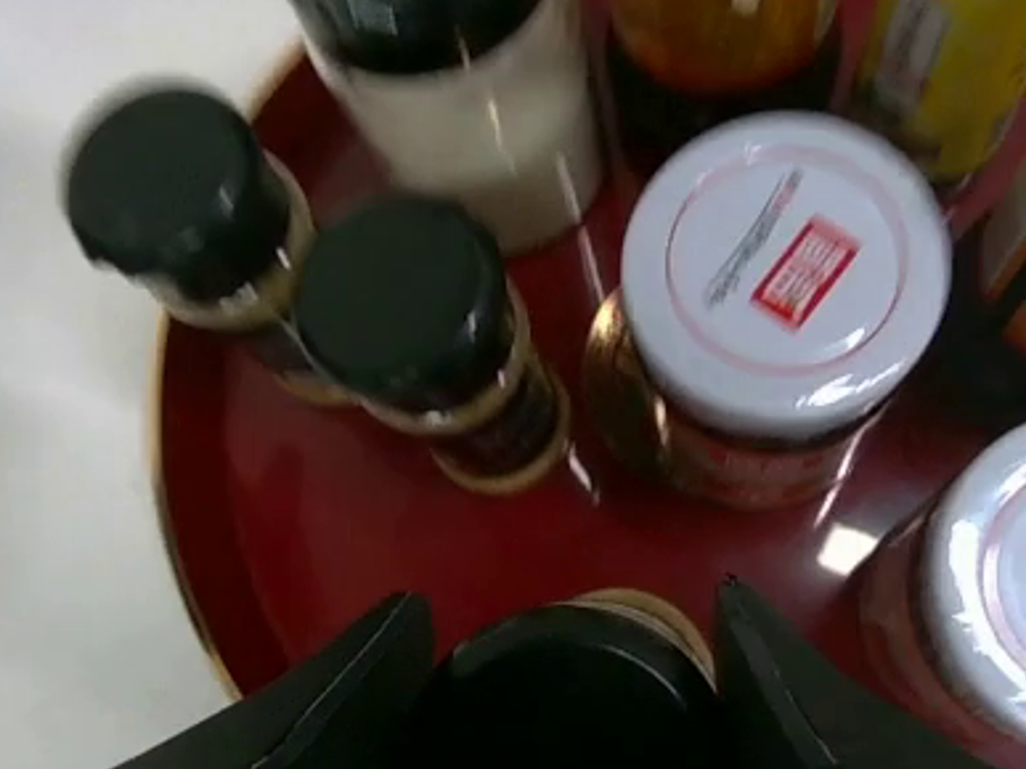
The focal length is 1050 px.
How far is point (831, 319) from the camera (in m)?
0.19
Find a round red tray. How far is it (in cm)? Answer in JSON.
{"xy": [298, 510], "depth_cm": 29.6}
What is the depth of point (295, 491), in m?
0.30
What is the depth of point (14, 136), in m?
0.34
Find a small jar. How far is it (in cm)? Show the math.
Position in the image: (409, 311)
Opposite edges: (373, 414), (508, 279)
Size in pixels = √((508 - 373)² + (414 - 279)²) = 191 px
True size ≈ 3.7 cm
Depth = focal length · true size / size in pixels = 1050 · 3.7 / 191 = 20.3 cm
